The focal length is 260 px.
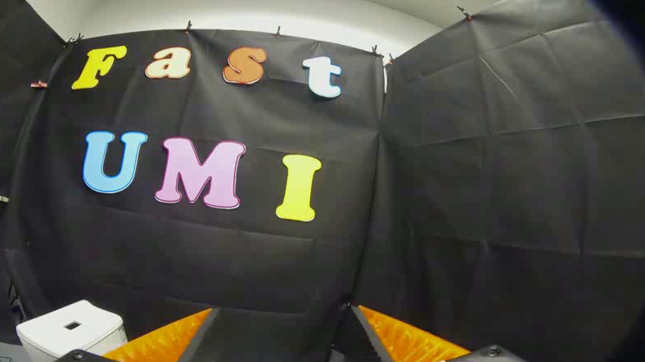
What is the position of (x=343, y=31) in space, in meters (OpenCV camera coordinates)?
(0.156, -1.032, 1.336)

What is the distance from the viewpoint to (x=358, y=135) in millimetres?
1231

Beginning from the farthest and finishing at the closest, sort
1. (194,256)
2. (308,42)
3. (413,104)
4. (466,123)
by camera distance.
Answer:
(308,42) > (413,104) > (194,256) > (466,123)

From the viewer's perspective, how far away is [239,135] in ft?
3.574

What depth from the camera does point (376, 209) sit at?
116.3 cm

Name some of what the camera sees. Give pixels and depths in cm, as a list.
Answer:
- booth wall (217, 270): 98.1 cm

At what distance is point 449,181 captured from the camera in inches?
32.72

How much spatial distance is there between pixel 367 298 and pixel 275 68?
1312mm

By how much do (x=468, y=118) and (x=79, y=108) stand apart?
173.6cm

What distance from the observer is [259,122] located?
1.122 metres

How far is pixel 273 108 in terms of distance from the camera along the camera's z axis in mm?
1148

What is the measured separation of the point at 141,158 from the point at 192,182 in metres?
0.281

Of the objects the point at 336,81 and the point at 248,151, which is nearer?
the point at 248,151

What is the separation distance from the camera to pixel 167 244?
3.080 feet

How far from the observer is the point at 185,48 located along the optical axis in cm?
105.1

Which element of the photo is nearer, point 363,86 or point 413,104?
point 413,104

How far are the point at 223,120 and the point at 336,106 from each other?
532mm

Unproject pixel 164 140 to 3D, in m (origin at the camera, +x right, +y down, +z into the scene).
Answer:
(-0.681, -0.211, 0.987)
